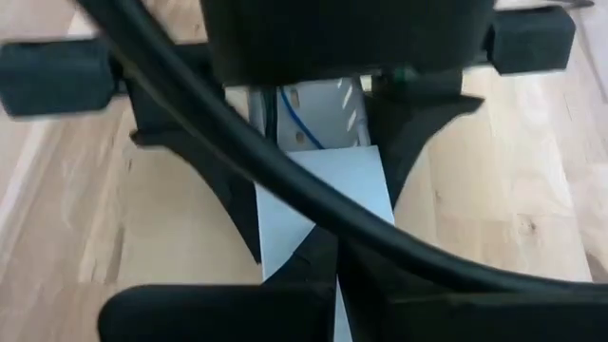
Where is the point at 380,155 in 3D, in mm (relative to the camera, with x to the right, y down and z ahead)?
(33, -8, 136)

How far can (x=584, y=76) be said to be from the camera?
0.219 m

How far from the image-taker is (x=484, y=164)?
192 millimetres

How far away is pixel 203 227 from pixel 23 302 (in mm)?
83

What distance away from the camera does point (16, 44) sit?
9.4 cm

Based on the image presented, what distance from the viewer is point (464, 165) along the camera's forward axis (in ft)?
0.625

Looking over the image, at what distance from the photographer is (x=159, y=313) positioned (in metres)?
0.036

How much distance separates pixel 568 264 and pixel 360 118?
5.87 inches

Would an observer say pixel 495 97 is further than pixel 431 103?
Yes

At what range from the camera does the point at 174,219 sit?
0.510 ft

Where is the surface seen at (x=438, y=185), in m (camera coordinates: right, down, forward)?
(0.080, 0.008, 0.184)

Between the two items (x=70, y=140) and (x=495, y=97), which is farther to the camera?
(x=495, y=97)

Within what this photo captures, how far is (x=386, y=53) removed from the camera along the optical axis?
5.7 centimetres

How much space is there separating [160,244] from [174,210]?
18 mm

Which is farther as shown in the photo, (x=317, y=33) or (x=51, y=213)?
(x=51, y=213)

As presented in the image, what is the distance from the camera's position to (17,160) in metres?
0.156

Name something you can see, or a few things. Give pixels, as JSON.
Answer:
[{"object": "black cord", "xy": [237, 142]}]

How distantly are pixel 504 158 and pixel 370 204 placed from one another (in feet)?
0.415
